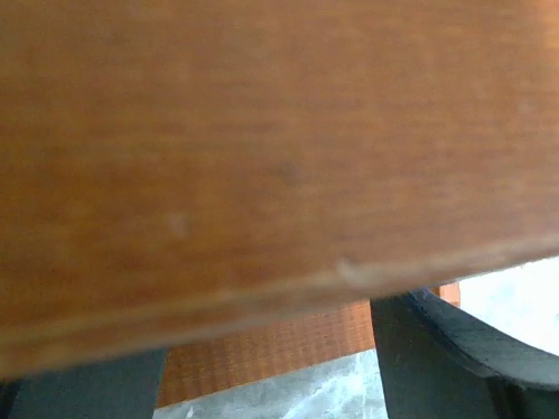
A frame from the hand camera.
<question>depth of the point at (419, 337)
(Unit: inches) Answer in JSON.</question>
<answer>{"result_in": 3.6}</answer>
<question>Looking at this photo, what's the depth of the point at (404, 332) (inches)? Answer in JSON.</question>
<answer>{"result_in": 4.1}</answer>
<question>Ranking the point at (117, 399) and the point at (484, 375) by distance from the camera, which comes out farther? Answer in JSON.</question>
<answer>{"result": "point at (117, 399)"}</answer>
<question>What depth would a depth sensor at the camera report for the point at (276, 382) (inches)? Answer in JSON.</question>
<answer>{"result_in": 7.5}</answer>
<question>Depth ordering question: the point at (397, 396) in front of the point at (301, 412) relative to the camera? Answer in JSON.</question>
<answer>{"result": true}</answer>
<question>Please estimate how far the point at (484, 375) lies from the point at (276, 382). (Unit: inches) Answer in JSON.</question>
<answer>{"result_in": 5.5}</answer>
